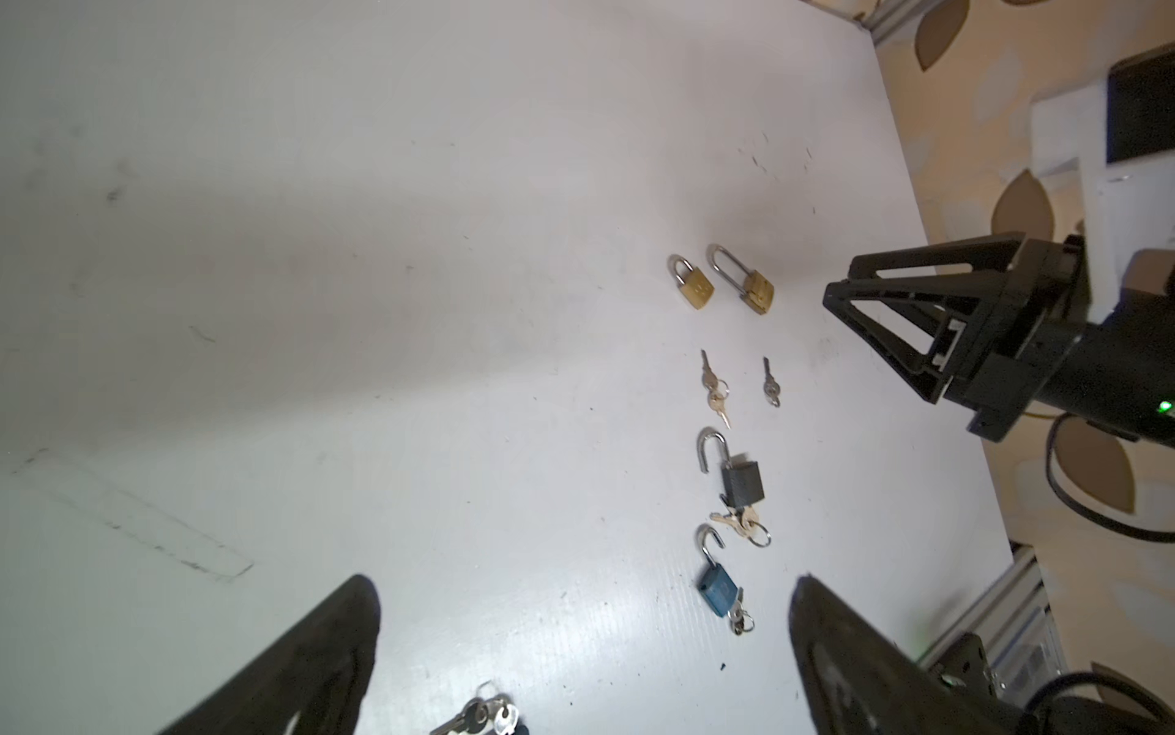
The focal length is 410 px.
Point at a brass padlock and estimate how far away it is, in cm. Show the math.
Pixel: (756, 289)
Edges: (709, 248), (770, 304)
Span in the image = √((770 − 709)² + (304 − 248)²) = 83 px
Real span ≈ 7.3 cm
Depth = focal length × real span ÷ span in the image = 410 × 7.3 ÷ 83 = 36.1 cm
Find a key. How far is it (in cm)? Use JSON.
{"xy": [768, 384], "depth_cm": 36.6}
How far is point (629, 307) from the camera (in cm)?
31.3
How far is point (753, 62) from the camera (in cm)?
44.2
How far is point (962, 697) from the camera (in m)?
0.368
